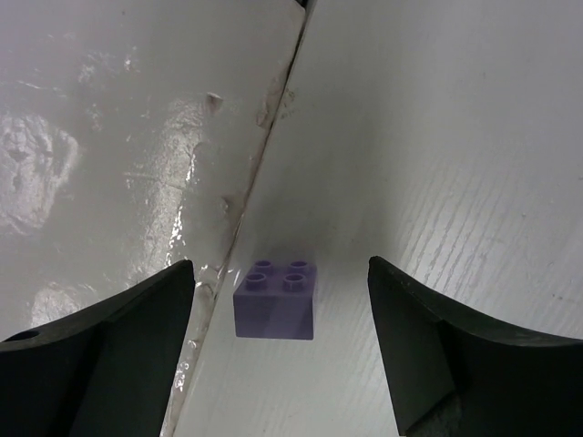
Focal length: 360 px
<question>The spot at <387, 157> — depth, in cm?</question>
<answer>15.0 cm.</answer>
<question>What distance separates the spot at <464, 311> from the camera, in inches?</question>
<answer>3.4 in.</answer>
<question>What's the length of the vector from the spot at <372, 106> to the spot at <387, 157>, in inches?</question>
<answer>0.9 in.</answer>
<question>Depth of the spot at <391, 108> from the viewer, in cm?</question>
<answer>14.5 cm.</answer>
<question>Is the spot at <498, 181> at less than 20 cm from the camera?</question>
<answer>Yes.</answer>
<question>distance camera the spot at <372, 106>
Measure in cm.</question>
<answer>14.6 cm.</answer>
